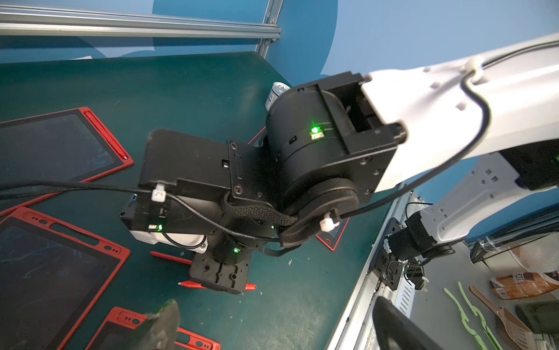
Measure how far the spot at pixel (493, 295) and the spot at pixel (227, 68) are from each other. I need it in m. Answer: Estimated: 1.006 metres.
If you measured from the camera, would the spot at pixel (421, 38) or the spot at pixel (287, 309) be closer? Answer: Going with the spot at pixel (287, 309).
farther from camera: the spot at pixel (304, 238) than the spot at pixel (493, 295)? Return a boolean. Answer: false
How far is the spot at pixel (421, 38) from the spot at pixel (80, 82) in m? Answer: Roughly 0.789 metres in a straight line.
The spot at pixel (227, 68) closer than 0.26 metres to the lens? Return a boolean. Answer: false
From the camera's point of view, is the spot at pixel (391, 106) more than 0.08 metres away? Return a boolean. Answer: true
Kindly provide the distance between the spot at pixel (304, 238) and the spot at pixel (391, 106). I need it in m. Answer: That's roughly 0.103 metres.
